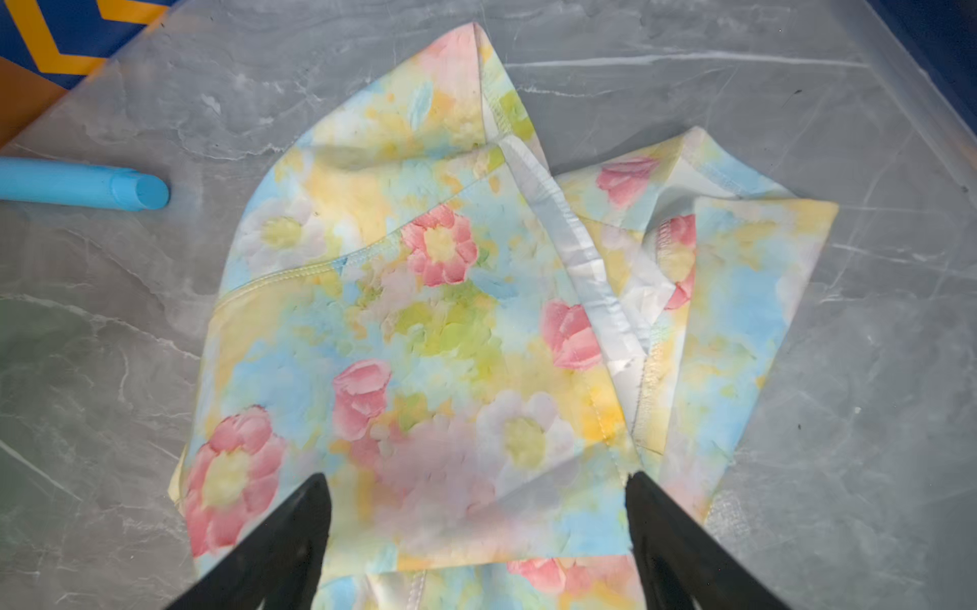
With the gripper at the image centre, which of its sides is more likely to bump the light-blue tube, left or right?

Left.

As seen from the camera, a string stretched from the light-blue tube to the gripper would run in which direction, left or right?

Right.

